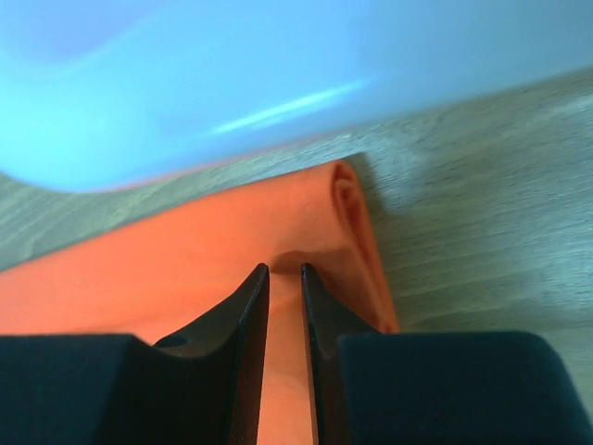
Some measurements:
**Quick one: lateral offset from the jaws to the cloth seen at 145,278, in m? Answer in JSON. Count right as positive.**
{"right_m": -0.077}

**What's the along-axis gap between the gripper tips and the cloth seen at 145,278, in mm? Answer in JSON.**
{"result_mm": 23}

